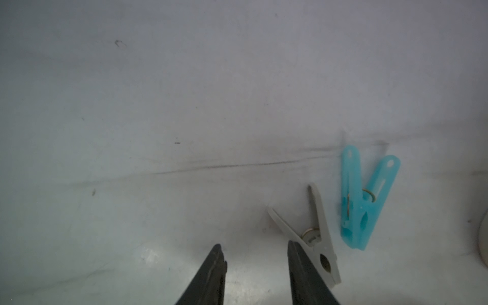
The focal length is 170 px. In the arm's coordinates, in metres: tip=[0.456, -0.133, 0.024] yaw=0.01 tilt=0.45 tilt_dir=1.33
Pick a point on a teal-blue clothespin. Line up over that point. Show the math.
Teal-blue clothespin: at (364, 200)
Spot straight below the gripper: (248, 236)
Offset right in the image ≈ 0.074 m
Offset up in the image ≈ 0.020 m
Image right, in the arm's axes = (cos(yaw), sin(yaw)) = (cos(0.01), sin(0.01)) = (1.000, 0.010)
Image up, in the arm's axes = (-sin(yaw), cos(yaw)) = (-0.010, 1.000)
Move = offset right × image right + offset up × image up = 0.074 × (1.000, 0.010) + 0.020 × (-0.010, 1.000) = (0.074, 0.021) m
Target = tip + move = (0.456, -0.133) + (0.074, 0.021) = (0.530, -0.112) m
Distance to move = √(0.074² + 0.021²) = 0.077 m
Lined up before the move (within 0.02 m)? 0.077 ≥ 0.02, so no
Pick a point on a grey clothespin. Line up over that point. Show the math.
Grey clothespin: at (314, 238)
Spot straight below the gripper: (248, 236)
Offset right in the image ≈ 0.041 m
Offset up in the image ≈ -0.001 m
Image right, in the arm's axes = (cos(yaw), sin(yaw)) = (cos(0.01), sin(0.01)) = (1.000, 0.010)
Image up, in the arm's axes = (-sin(yaw), cos(yaw)) = (-0.010, 1.000)
Move = offset right × image right + offset up × image up = 0.041 × (1.000, 0.010) + (-0.001) × (-0.010, 1.000) = (0.041, -0.001) m
Target = tip + move = (0.456, -0.133) + (0.041, -0.001) = (0.497, -0.134) m
Distance to move = √(0.041² + (-0.001)²) = 0.041 m
Lined up before the move (within 0.02 m)? 0.041 ≥ 0.02, so no
